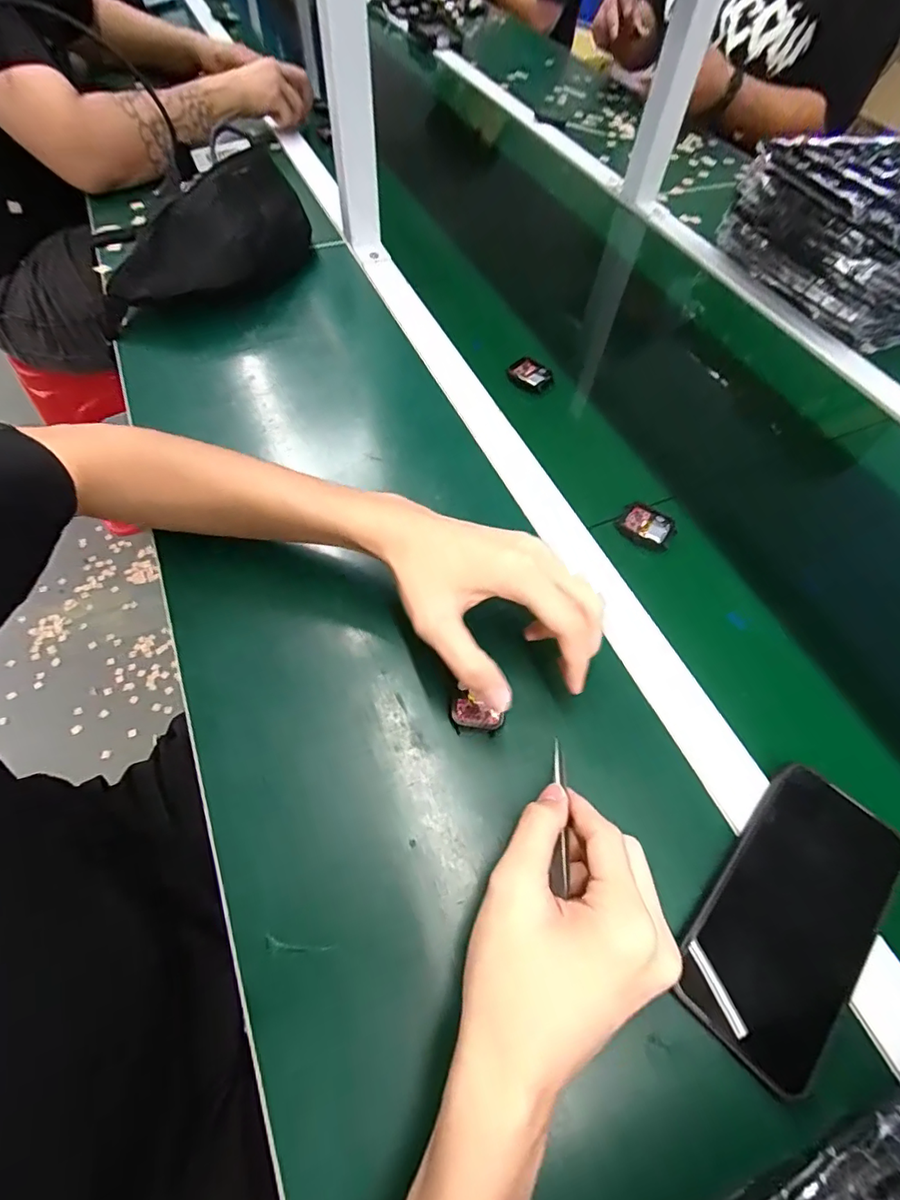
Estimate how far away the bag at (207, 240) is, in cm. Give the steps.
Edges: (104, 307), (303, 207)
Actual size: about 24.9 cm
Apparent size = sqrt((303 - 104)^2 + (307 - 207)^2) = 223 px
Focal length: about 500 px
Distance from the camera = focal length * actual size / apparent size = 500 * 24.9 / 223 = 55.8 cm
